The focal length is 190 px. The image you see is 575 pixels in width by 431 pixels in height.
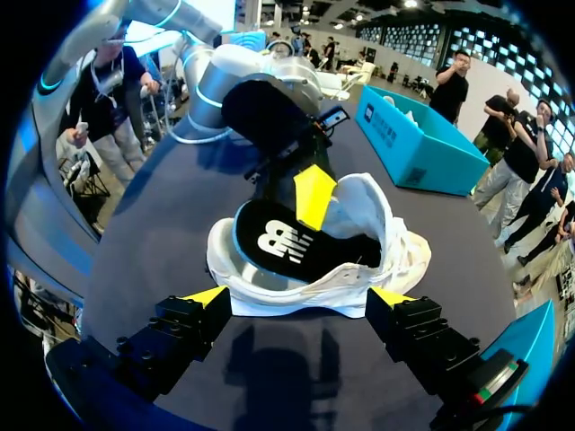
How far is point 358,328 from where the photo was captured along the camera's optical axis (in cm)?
20.7

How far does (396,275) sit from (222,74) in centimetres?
35.4

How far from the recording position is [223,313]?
0.095 metres

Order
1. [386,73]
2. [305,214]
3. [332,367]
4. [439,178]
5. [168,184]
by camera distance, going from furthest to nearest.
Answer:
[386,73]
[439,178]
[168,184]
[332,367]
[305,214]

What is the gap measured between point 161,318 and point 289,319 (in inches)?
6.93

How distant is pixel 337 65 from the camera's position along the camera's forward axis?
4.204m

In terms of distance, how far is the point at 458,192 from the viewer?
1.290 ft

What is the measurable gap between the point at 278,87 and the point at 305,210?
12.2cm

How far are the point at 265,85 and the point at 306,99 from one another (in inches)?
3.33

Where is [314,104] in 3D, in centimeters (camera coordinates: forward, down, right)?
(22.2, -15.7, 2.1)

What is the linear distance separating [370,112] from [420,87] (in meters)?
7.750

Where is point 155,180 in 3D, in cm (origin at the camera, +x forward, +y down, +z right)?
(33.1, -9.0, -32.6)

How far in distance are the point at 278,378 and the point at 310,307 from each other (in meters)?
0.102

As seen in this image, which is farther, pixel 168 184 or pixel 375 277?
pixel 168 184

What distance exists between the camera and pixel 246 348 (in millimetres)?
182

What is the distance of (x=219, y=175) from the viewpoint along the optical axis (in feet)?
1.154

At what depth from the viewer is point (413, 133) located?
0.297 m

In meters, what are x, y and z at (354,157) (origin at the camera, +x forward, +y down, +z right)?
(0.431, -0.154, 0.134)

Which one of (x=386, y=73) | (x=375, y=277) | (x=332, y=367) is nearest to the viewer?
(x=375, y=277)

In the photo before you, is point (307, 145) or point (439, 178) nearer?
point (307, 145)

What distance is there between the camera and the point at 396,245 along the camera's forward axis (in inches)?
7.04

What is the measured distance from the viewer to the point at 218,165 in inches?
14.58
